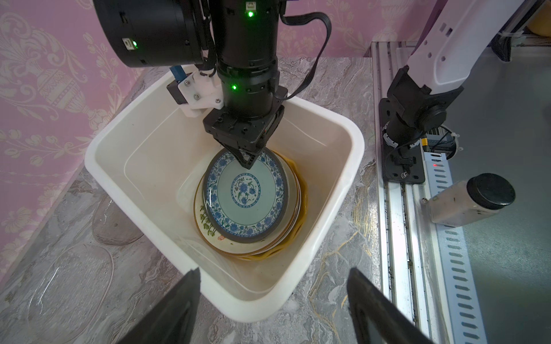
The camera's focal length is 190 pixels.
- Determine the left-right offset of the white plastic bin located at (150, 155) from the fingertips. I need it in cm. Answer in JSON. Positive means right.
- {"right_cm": -22.0}
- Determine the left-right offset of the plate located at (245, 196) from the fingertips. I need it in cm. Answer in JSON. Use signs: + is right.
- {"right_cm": -4.8}
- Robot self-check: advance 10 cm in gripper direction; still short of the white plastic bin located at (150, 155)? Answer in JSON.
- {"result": true}
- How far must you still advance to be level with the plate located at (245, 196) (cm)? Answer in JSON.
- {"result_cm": 22.0}
